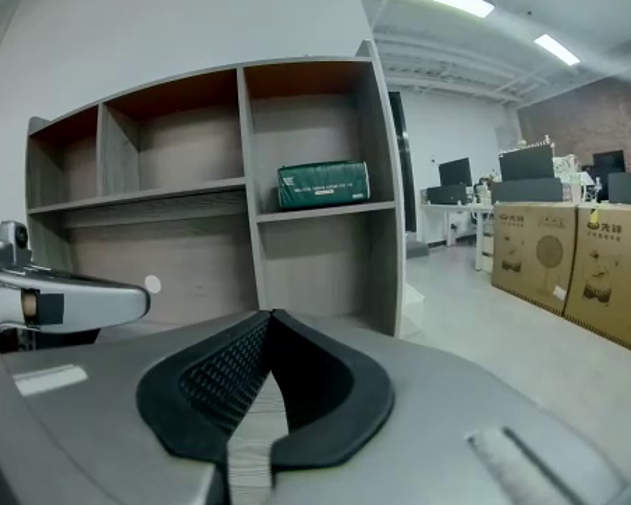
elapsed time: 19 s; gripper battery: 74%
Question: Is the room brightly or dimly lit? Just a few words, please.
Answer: Brightly lit

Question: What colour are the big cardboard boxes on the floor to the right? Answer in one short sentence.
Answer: The cardboard boxes are brown.

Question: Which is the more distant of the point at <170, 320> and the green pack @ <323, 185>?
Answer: The point at <170, 320> is more distant.

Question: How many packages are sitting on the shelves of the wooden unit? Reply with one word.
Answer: One

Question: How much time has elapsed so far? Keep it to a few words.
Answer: 19 s

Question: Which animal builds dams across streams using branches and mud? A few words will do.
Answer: The beaver

